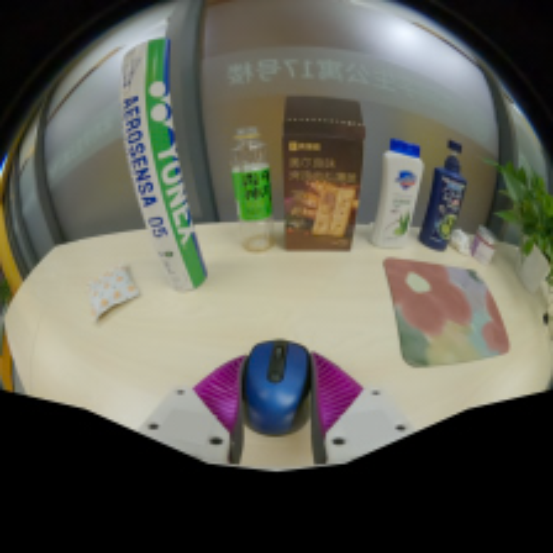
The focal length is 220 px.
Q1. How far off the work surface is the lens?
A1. 21.6 centimeters.

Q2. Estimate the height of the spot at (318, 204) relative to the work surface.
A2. 8.8 centimeters.

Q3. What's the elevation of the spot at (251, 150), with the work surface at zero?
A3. 17.4 centimeters.

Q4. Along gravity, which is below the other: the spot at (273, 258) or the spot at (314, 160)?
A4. The spot at (273, 258).

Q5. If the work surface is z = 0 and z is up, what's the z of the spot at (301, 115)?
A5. 22.4 centimeters.

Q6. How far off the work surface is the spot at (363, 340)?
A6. 0.0 centimeters.

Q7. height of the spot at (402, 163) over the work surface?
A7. 16.6 centimeters.

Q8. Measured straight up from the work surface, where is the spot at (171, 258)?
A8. 6.5 centimeters.

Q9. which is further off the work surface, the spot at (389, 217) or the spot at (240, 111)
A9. The spot at (240, 111).

